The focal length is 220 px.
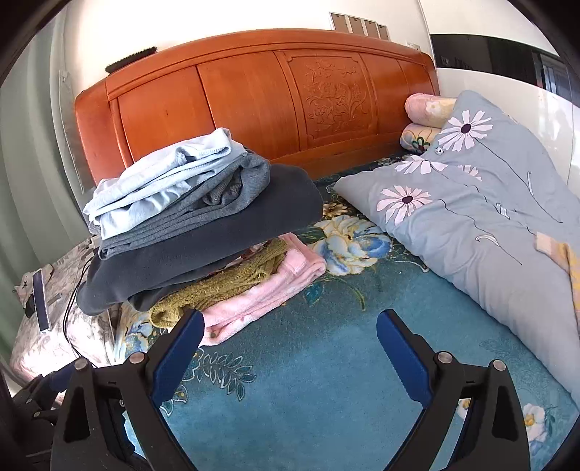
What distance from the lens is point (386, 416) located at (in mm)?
199

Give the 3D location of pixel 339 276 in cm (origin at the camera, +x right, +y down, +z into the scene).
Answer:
(9.7, 5.4, 41.5)

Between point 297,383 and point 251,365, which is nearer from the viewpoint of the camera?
point 297,383

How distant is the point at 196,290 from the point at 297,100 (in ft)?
2.171

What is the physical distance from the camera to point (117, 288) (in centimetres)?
22.7

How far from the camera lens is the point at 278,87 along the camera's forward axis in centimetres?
57.7

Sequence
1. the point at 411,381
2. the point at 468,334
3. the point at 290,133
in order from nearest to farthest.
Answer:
the point at 411,381
the point at 468,334
the point at 290,133

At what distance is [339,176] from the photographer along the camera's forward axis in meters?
0.761

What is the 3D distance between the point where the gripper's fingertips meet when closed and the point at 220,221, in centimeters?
17.6

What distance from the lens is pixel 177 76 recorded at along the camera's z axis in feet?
1.469

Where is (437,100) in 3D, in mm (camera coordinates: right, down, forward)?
(631, -630, 624)

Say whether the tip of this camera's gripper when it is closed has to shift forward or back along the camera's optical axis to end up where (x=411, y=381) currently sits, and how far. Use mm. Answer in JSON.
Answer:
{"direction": "back", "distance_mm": 59}

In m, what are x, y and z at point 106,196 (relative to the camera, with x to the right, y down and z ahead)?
(-0.210, -0.060, 0.187)

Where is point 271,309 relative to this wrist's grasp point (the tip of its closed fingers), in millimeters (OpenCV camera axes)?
(-32, 72, 253)

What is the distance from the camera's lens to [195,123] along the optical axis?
20.79 inches

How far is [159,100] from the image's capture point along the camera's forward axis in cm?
45.5

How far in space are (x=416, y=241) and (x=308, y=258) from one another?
21.6 centimetres

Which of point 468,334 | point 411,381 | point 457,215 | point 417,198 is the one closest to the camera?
point 411,381

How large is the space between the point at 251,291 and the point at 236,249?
95mm

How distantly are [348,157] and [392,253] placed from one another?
54.8cm

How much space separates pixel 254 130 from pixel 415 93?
2.838 feet

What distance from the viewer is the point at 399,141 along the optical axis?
35.19 inches

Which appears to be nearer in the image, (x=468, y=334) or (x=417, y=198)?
(x=468, y=334)

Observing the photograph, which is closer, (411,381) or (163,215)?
(411,381)

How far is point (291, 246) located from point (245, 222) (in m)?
0.135

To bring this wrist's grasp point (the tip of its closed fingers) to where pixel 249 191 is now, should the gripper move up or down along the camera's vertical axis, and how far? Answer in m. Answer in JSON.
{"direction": "up", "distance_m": 0.107}

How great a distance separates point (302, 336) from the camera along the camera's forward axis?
0.327m
